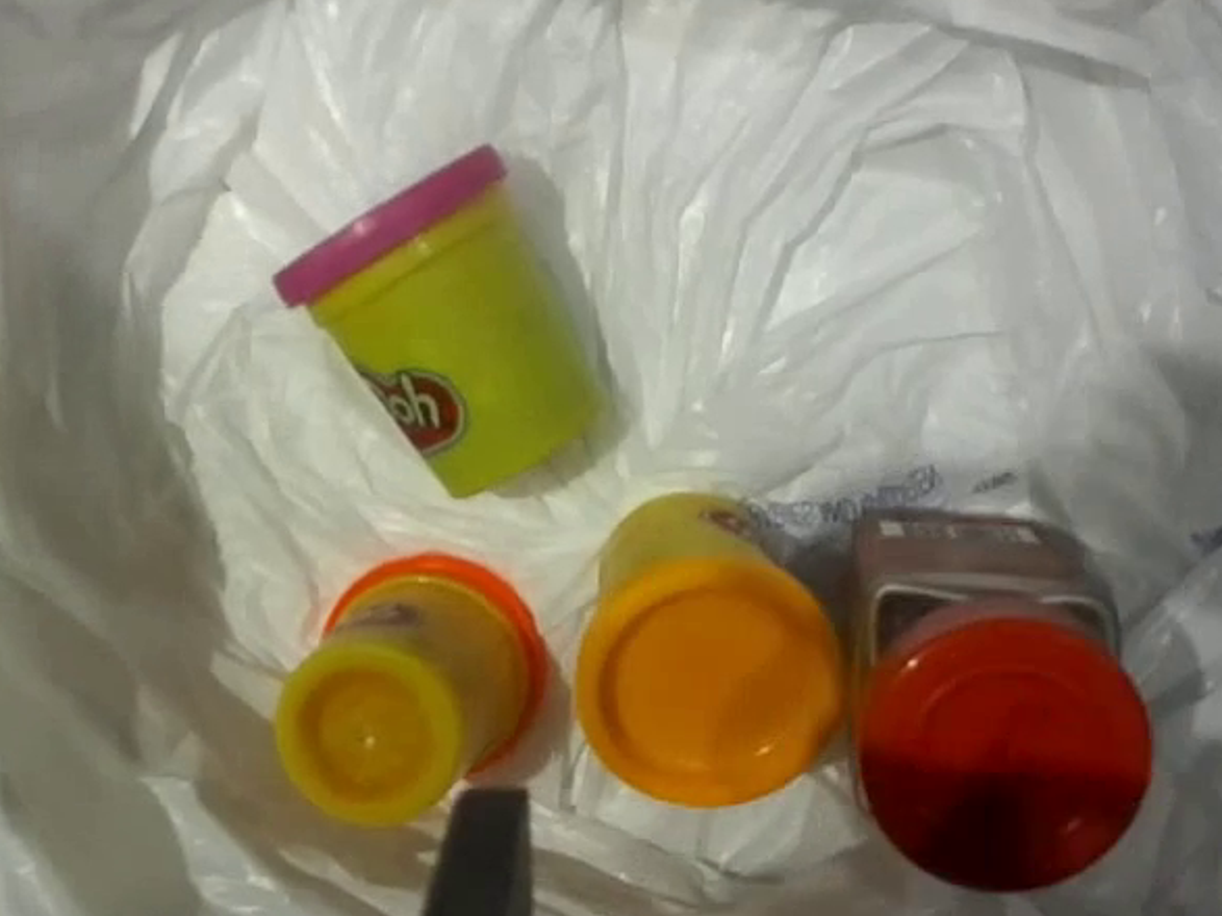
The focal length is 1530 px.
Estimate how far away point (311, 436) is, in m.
0.332
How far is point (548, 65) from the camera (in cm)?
30.6
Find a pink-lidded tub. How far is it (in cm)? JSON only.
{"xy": [465, 332], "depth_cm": 28.6}
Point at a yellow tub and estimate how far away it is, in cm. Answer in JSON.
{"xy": [382, 706], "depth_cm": 29.2}
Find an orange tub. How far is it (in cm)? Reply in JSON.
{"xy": [713, 673], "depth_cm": 27.7}
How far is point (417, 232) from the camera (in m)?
0.279
